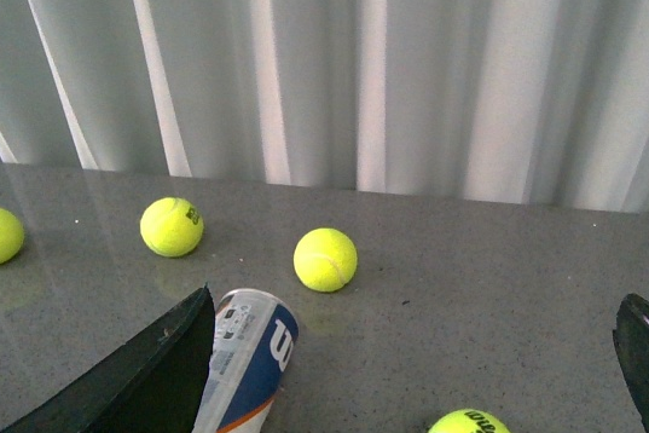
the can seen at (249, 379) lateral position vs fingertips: 3.7 in to the left
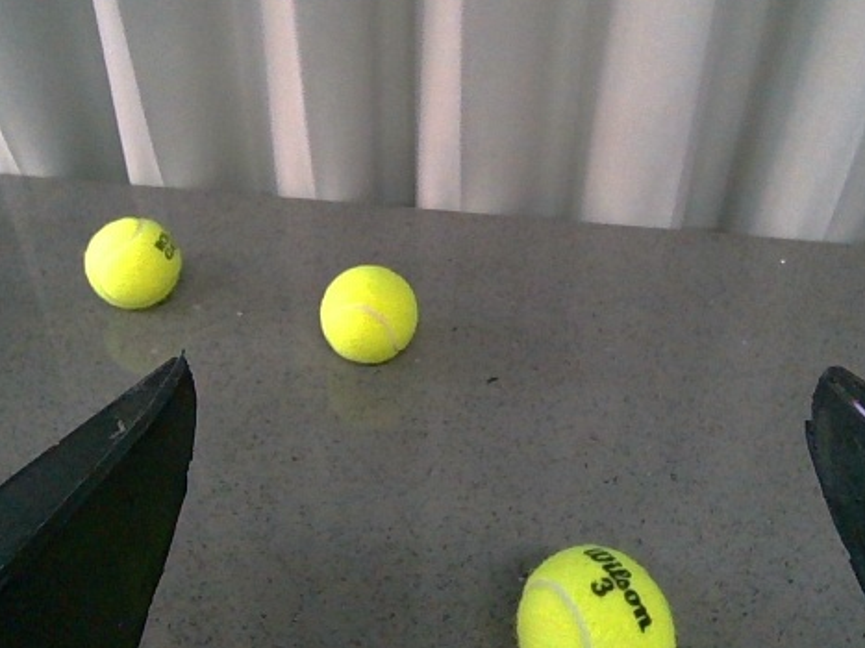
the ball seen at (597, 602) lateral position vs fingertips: 2.4 in to the right
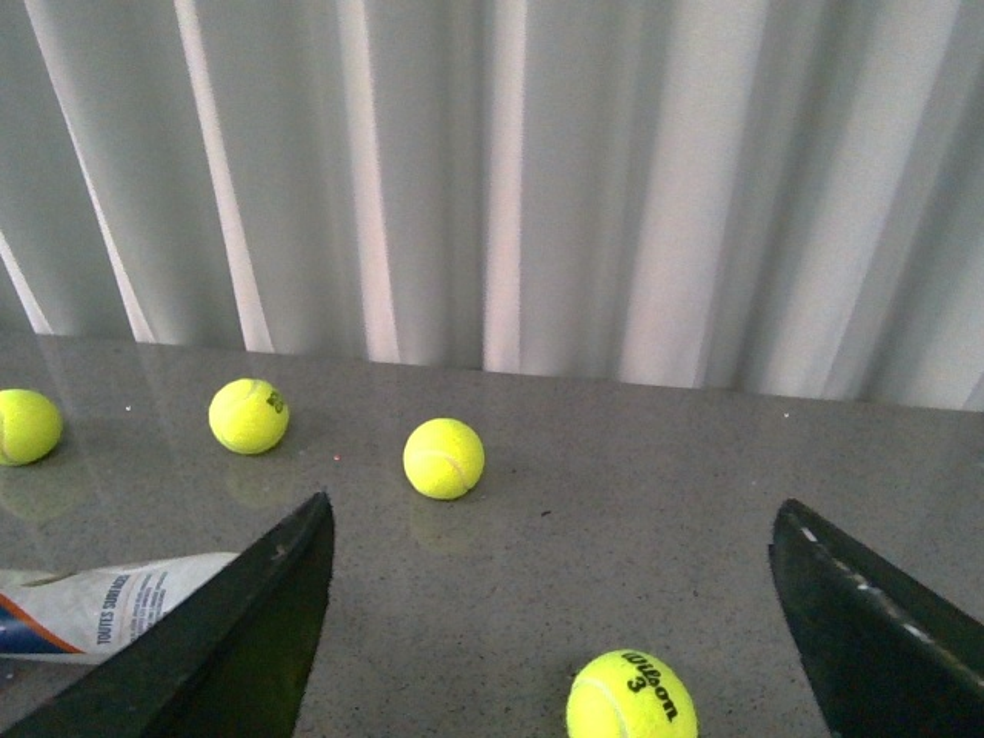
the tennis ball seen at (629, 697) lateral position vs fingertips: 2.4 in to the right
